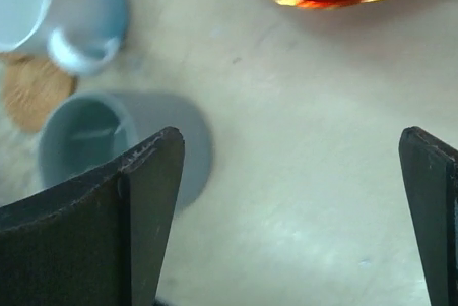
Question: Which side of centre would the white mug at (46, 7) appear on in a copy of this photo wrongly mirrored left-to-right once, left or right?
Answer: right

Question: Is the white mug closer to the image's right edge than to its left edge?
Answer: no

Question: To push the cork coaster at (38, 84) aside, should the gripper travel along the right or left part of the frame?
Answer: left

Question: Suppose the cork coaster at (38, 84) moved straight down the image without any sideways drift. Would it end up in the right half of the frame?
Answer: no

